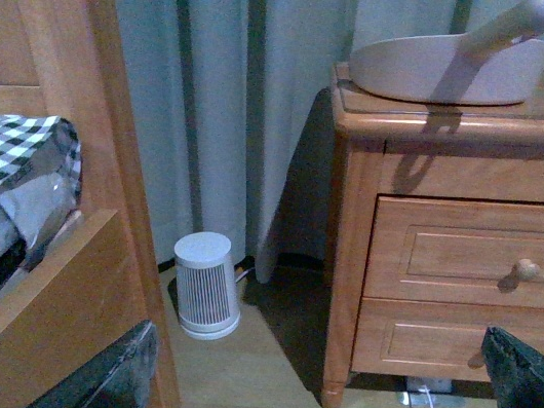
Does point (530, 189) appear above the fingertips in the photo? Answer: yes
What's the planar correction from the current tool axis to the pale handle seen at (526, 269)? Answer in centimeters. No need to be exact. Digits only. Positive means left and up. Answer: -27, -18
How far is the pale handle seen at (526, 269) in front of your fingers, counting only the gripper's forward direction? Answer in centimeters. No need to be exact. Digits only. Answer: 31
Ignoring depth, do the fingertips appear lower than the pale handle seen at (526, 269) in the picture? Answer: yes
